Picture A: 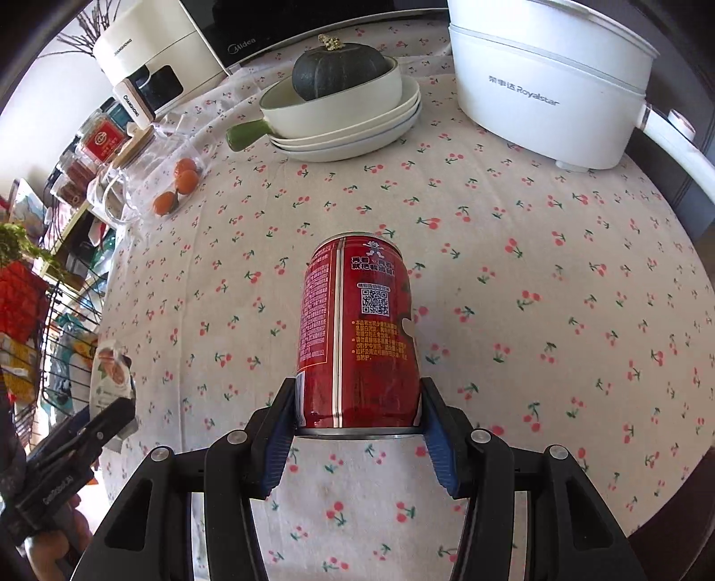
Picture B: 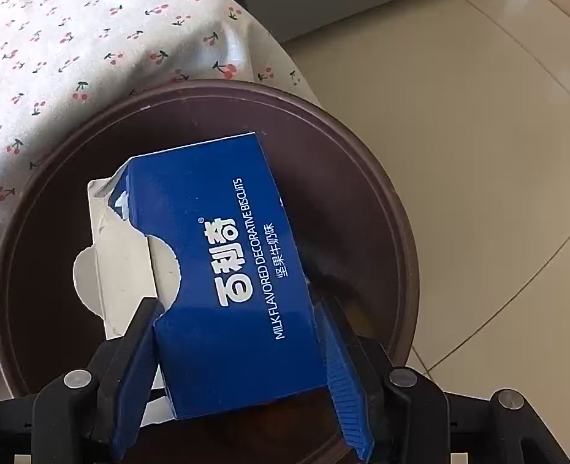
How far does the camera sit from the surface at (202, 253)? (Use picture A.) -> Around 0.254 m
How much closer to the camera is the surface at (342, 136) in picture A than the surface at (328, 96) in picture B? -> 0.366 m
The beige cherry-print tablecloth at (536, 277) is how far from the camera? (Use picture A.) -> Around 0.158 m
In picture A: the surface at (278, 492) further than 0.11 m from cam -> Yes
